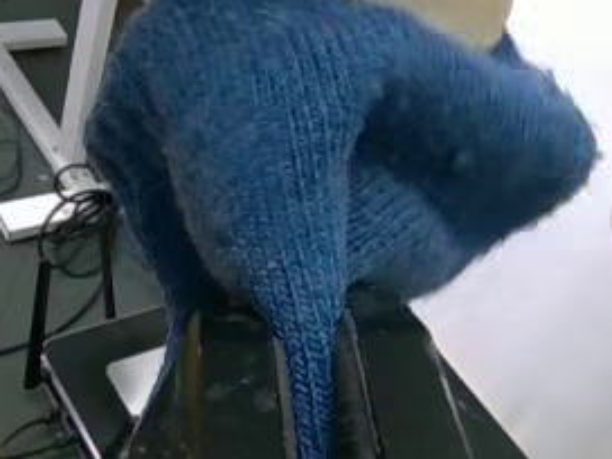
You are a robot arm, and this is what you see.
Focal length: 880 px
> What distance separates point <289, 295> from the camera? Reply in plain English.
Seen from the camera, point <289, 295> lies at a depth of 8.1 cm.
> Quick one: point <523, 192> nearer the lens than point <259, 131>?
no
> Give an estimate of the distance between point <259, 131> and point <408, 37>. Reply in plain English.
The distance from point <259, 131> to point <408, 37> is 2.6 cm.
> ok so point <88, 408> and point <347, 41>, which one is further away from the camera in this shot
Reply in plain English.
Of point <88, 408> and point <347, 41>, the one with the larger depth is point <88, 408>.
